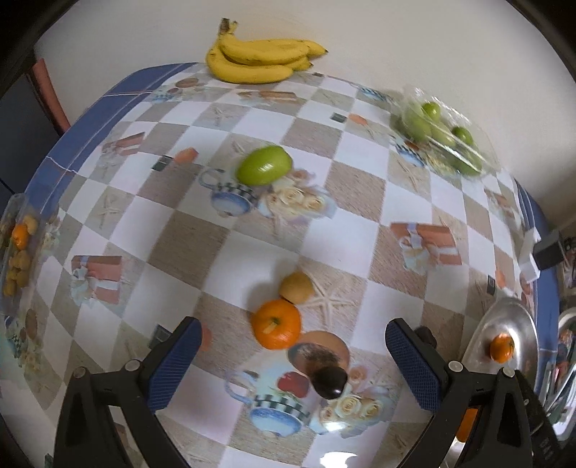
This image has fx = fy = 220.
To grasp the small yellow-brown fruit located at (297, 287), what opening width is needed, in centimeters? 2.6
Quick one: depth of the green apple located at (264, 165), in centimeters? 19.2
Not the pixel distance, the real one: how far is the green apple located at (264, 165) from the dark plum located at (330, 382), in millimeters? 191
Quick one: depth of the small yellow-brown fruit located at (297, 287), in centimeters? 16.4
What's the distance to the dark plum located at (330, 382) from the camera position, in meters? 0.141
